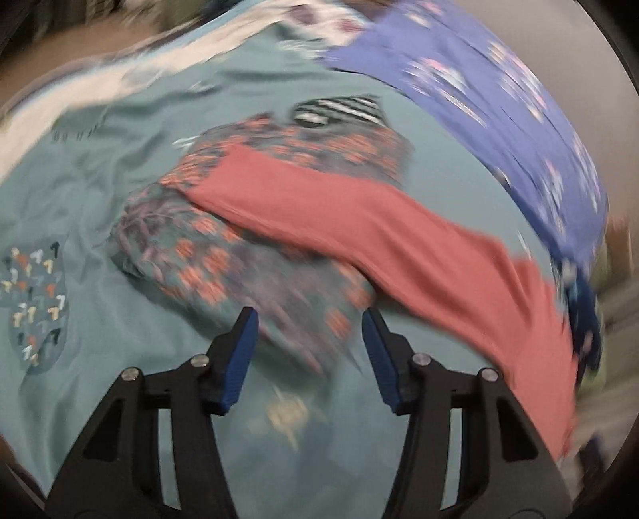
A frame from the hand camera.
the surface at 372,121 distance from viewpoint:
35.9 cm
the floral patterned garment at 224,256 depth estimate:
17.8 cm
Distance (the floral patterned garment at 224,256, the surface at 227,428):
12.4 cm
